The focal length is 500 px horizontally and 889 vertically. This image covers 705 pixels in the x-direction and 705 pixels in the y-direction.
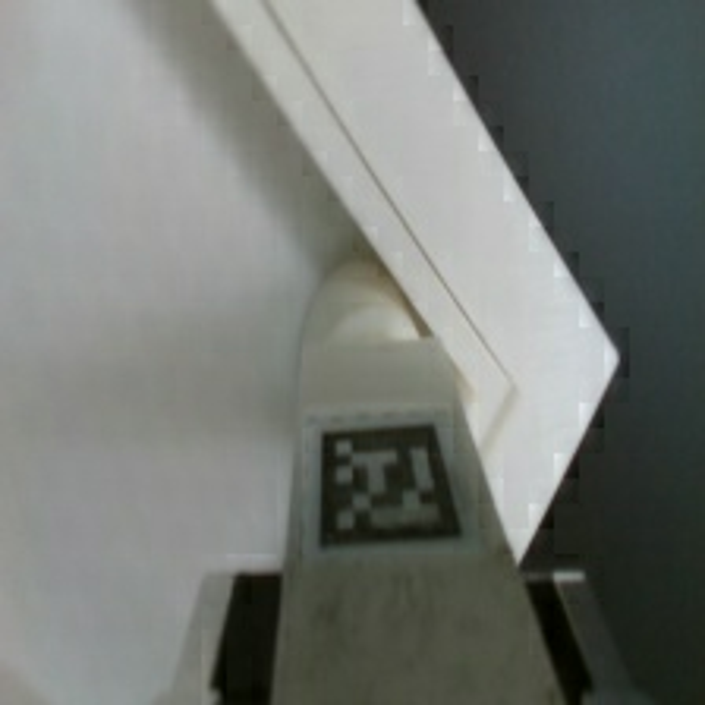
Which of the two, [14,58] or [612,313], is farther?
[612,313]

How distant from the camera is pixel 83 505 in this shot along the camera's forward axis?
144 mm

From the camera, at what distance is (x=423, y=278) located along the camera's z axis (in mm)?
118

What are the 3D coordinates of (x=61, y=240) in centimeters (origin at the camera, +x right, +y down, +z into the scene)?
(-7.7, -1.6, 13.0)

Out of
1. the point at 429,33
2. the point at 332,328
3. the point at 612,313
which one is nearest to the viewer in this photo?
the point at 429,33

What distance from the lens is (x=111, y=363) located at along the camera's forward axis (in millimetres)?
138

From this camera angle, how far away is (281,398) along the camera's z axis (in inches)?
5.79

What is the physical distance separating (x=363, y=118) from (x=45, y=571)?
0.119m

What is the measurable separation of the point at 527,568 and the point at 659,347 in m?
0.060

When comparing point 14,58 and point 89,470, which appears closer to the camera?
point 14,58

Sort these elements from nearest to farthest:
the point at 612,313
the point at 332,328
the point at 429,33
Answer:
the point at 429,33 < the point at 332,328 < the point at 612,313

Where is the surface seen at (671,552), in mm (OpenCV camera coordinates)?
(115, 42, 183)

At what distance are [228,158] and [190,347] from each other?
0.032 m

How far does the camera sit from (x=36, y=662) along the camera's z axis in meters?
0.150

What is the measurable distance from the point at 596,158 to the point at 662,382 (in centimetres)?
5.3

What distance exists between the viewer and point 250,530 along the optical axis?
0.153m

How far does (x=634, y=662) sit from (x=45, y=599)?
0.204m

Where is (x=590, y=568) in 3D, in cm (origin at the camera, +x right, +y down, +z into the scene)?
(8.3, 4.4, 17.8)

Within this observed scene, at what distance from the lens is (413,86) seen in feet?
0.356

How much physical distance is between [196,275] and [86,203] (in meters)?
0.029

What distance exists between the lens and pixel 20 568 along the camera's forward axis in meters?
0.144

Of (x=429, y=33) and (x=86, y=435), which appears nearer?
(x=429, y=33)

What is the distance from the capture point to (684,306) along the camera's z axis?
0.164 meters
